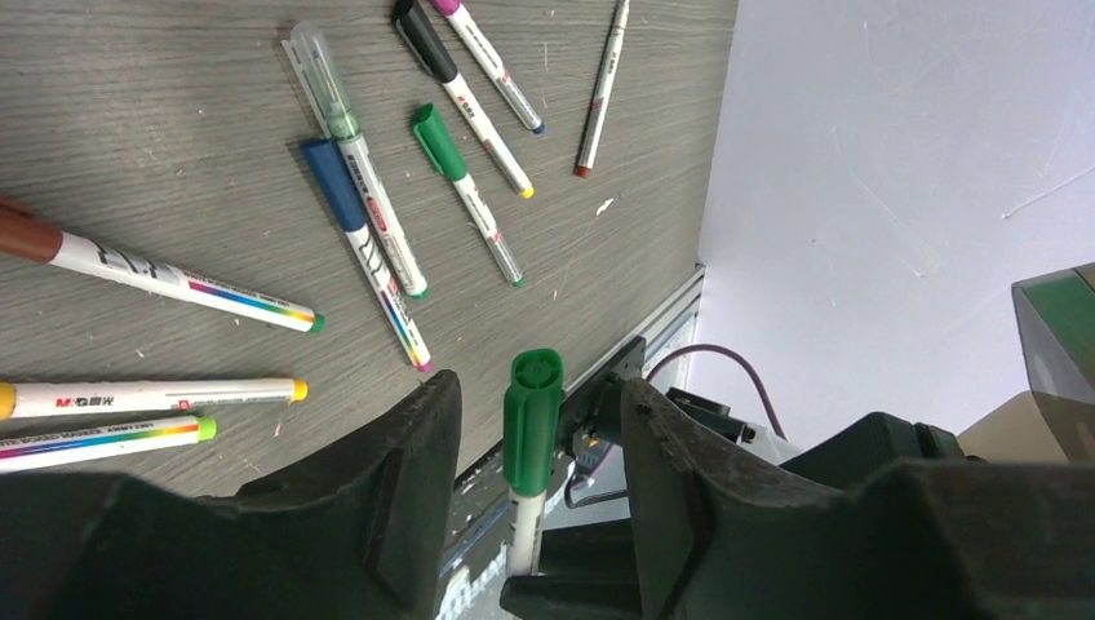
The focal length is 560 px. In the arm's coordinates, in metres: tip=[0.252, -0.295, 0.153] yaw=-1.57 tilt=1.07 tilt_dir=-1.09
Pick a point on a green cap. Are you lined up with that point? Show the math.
Green cap: pixel (533, 394)
Spot straight below the gripper: (238, 278)
Offset right in the image ~ -0.020 m (measured parallel to the ground, though from here the point appears right of the landing spot)
Offset up in the image ~ 0.011 m (measured parallel to the ground, though from here the point appears below the landing spot)
Image right, in the arm's axes = (cos(yaw), sin(yaw)) = (cos(-1.57), sin(-1.57)) = (0.001, -1.000)
Image up, in the arm's axes = (-sin(yaw), cos(yaw)) = (1.000, 0.001)
Move = offset right * image right + offset up * image up = -0.020 * (0.001, -1.000) + 0.011 * (1.000, 0.001) = (0.011, 0.020) m
New position = tip + move = (0.252, -0.295) + (0.011, 0.020) = (0.263, -0.275) m
Length of the move = sqrt(0.011**2 + 0.020**2) = 0.023 m
Lined up (within 0.02 m)? 0.023 >= 0.02, so no
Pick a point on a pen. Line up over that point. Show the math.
Pen: pixel (431, 132)
Spot straight below the gripper: (238, 278)
Offset right in the image ~ 0.100 m
Offset up in the image ~ 0.043 m
Image right, in the arm's axes = (cos(yaw), sin(yaw)) = (cos(-1.57), sin(-1.57)) = (0.001, -1.000)
Image up, in the arm's axes = (-sin(yaw), cos(yaw)) = (1.000, 0.001)
Move = offset right * image right + offset up * image up = 0.100 * (0.001, -1.000) + 0.043 * (1.000, 0.001) = (0.043, -0.100) m
New position = tip + move = (0.252, -0.295) + (0.043, -0.100) = (0.295, -0.395) m
Length of the move = sqrt(0.043**2 + (-0.100)**2) = 0.109 m
Lined up before the move (within 0.02 m)? 0.109 >= 0.02, so no
